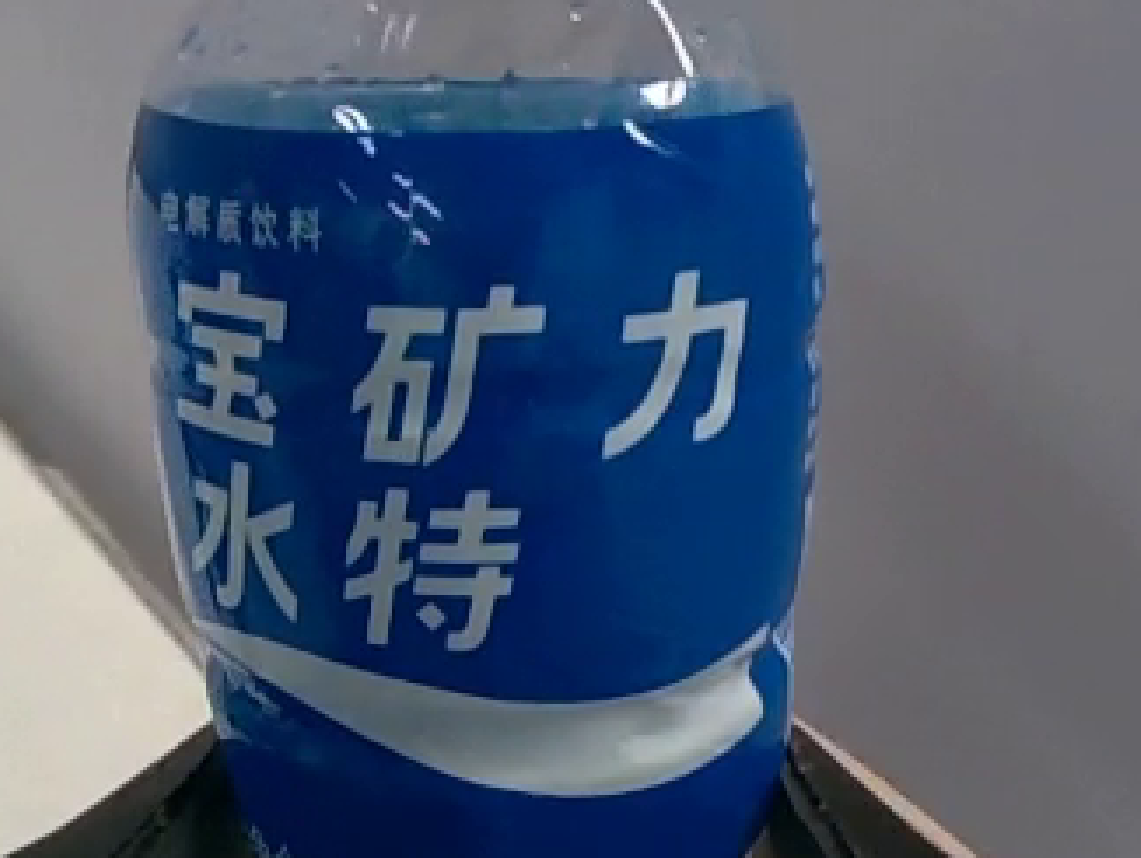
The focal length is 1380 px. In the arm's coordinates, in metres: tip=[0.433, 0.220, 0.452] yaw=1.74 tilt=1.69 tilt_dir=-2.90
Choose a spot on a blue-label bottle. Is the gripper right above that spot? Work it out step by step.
Blue-label bottle: pixel (484, 551)
Spot straight below the gripper: below the picture
Offset right in the picture ≈ -0.025 m
Offset up in the picture ≈ -0.020 m (as if seen from straight overhead; perspective puts the point's pixel above the landing spot)
Picture right, in the arm's axes = (cos(yaw), sin(yaw)) = (cos(1.74), sin(1.74)) = (-0.168, 0.986)
Picture up, in the arm's axes = (-sin(yaw), cos(yaw)) = (-0.986, -0.168)
Move = offset right × picture right + offset up × picture up = -0.025 × (-0.168, 0.986) + (-0.020) × (-0.986, -0.168) = (0.024, -0.021) m
Target = tip + move = (0.433, 0.220) + (0.024, -0.021) = (0.457, 0.199) m
Distance to move = √(0.024² + (-0.021)²) = 0.032 m
Lined up (within 0.02 m)? 0.032 ≥ 0.02, so no
